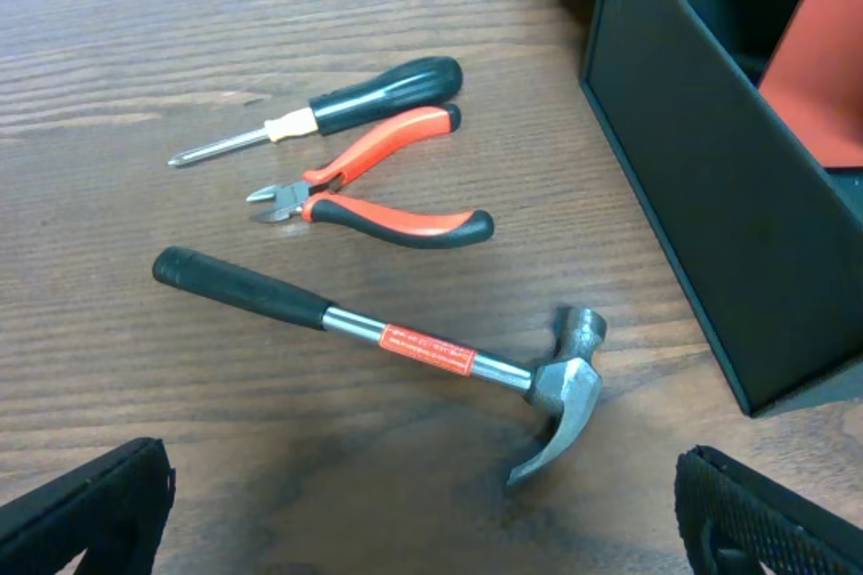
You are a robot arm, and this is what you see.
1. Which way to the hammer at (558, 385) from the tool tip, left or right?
The hammer at (558, 385)? right.
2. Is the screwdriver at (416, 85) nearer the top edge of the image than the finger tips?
Yes.
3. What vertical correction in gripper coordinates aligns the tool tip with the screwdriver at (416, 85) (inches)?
It's 2 in up in the gripper's frame.
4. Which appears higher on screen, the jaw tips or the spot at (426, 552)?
The jaw tips are higher in the photo.
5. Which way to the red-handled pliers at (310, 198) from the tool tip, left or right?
The red-handled pliers at (310, 198)? left.
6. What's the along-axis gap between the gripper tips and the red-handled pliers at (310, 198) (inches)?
The red-handled pliers at (310, 198) is 6 in ahead.
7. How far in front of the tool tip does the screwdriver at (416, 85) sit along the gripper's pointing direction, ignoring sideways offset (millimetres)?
198 mm.
